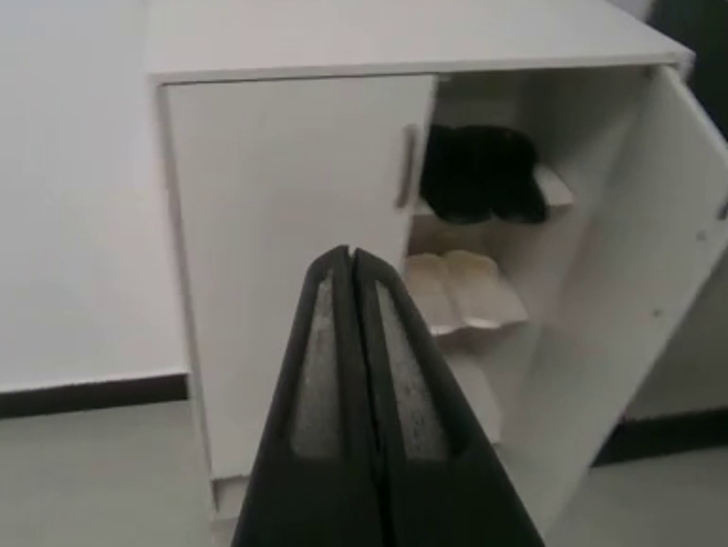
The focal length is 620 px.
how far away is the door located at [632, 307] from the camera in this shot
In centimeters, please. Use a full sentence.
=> The door located at [632, 307] appears at a camera distance of 73.0 cm.
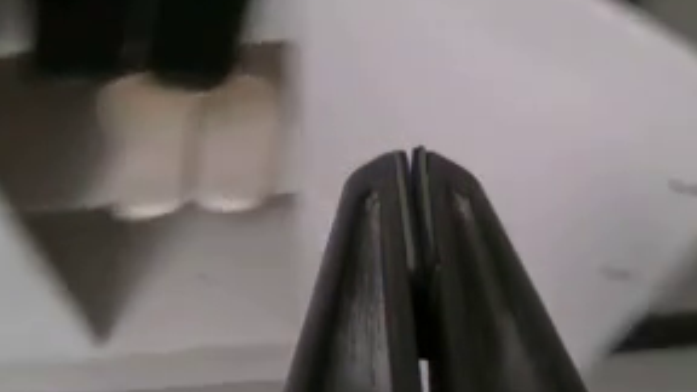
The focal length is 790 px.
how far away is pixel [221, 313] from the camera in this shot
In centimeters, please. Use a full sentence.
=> Pixel [221, 313] appears at a camera distance of 104.6 cm.
